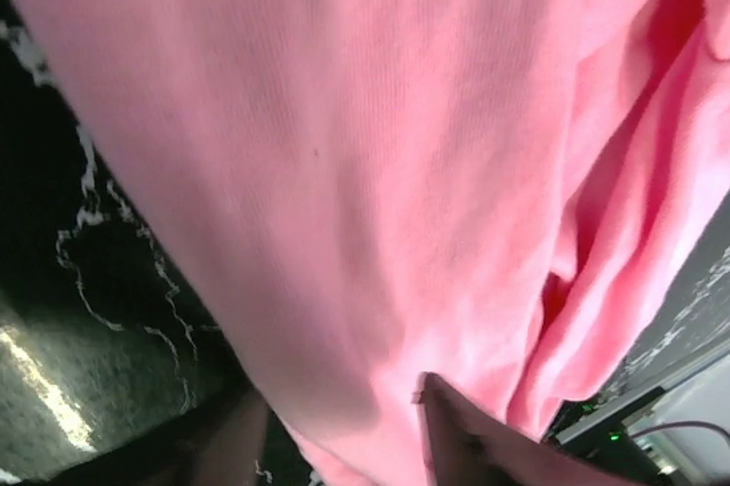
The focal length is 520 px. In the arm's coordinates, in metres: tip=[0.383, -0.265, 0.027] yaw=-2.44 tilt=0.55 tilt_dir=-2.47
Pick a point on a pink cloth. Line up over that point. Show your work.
Pink cloth: pixel (462, 181)
Spot straight below the gripper: (341, 374)
Gap right in the picture ~ 0.031 m
Gap up in the picture ~ 0.057 m
Picture right, in the arm's axes = (cos(yaw), sin(yaw)) = (cos(-2.44), sin(-2.44)) = (-0.764, -0.645)
Picture up, in the arm's axes = (-sin(yaw), cos(yaw)) = (0.645, -0.764)
Move = gap right * picture right + gap up * picture up = 0.031 * (-0.764, -0.645) + 0.057 * (0.645, -0.764) = (0.013, -0.064) m
Target = tip + move = (0.383, -0.265) + (0.013, -0.064) = (0.396, -0.329) m
Distance to move = sqrt(0.013**2 + (-0.064)**2) = 0.065 m
Lined up to begin with (within 0.02 m)? 0.065 >= 0.02, so no
